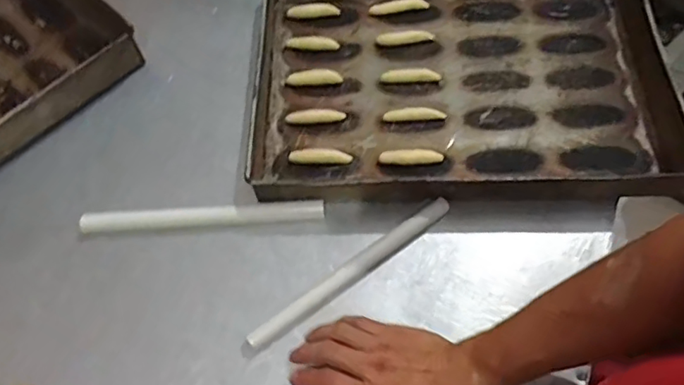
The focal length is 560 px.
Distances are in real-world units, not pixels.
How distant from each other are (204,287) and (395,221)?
0.232m

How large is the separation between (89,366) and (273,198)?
0.904ft

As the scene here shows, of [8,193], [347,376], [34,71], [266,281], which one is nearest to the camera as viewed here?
[347,376]

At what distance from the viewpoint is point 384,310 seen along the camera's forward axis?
2.029 ft

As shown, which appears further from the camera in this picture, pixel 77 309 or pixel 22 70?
pixel 22 70

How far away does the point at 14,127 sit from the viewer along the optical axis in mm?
694

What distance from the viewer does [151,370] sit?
0.608 m

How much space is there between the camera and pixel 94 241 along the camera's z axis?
0.679 metres

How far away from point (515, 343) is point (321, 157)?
325 mm

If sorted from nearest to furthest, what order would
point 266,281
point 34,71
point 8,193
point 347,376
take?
1. point 347,376
2. point 266,281
3. point 8,193
4. point 34,71

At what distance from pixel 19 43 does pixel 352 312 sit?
62.6 cm

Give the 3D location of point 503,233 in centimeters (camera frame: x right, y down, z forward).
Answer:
(18.7, 4.7, 64.9)

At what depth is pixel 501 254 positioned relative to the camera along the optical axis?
0.639 meters

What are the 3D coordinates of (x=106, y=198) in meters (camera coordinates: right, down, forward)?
(-0.295, 0.008, 0.707)

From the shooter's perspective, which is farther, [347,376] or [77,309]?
[77,309]

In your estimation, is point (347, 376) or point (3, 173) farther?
point (3, 173)

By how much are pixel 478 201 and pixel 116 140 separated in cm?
45.9

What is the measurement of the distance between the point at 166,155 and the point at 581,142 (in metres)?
0.530

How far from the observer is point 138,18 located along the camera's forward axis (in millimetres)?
779

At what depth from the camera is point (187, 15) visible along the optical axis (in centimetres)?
82.0

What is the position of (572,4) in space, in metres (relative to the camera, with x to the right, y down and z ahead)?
(0.327, -0.267, 0.799)

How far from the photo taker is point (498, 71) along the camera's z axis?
0.752 metres

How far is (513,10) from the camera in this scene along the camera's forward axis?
80.3cm
